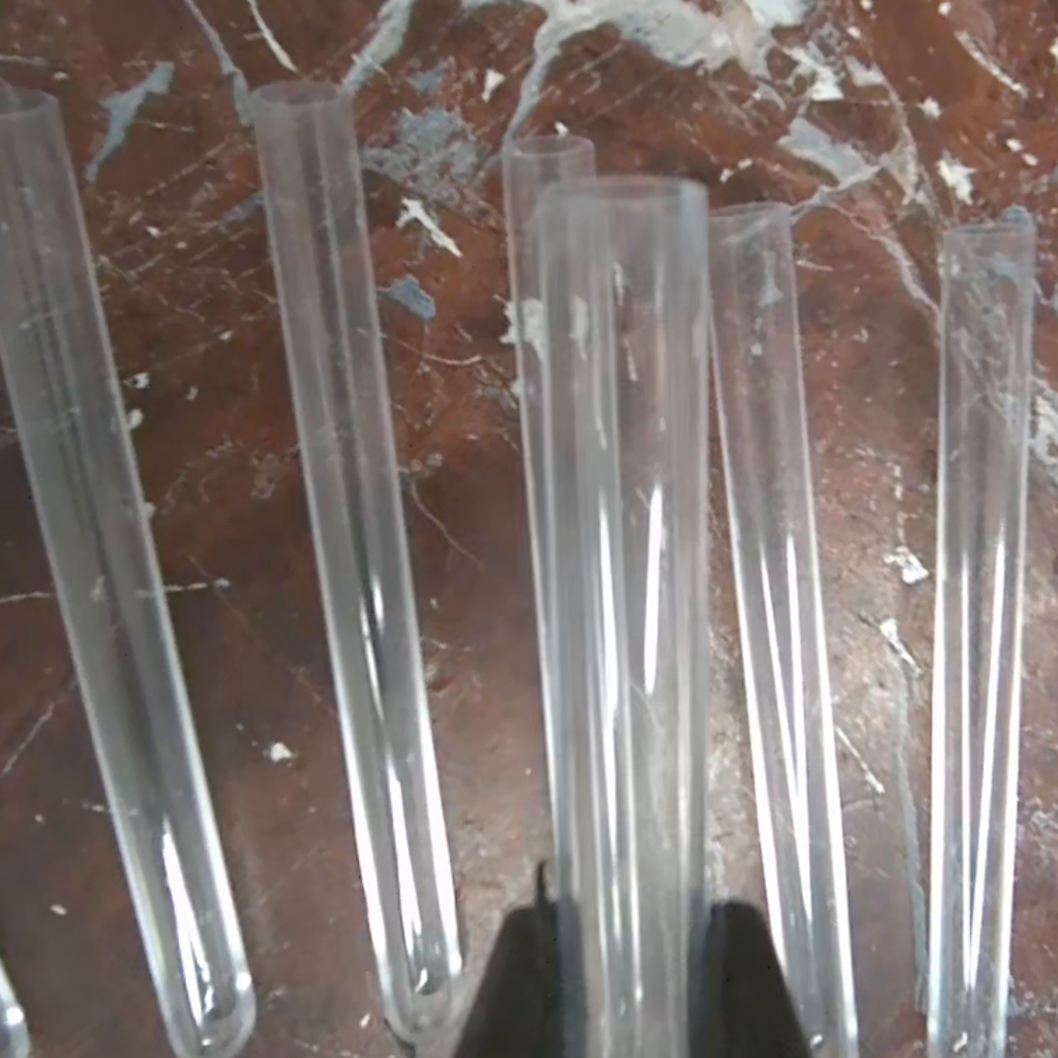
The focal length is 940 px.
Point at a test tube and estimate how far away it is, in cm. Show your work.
Pixel: (4, 123)
Endpoints: (56, 586), (156, 563)
Size in pixels = sqrt((156 - 56)^2 + (586 - 563)^2) = 103 px
True size ≈ 1.7 cm
Distance from the camera = focal length * true size / size in pixels = 940 * 1.7 / 103 = 15.5 cm
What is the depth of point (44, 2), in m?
0.15
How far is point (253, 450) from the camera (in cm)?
16.0
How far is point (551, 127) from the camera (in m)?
0.16
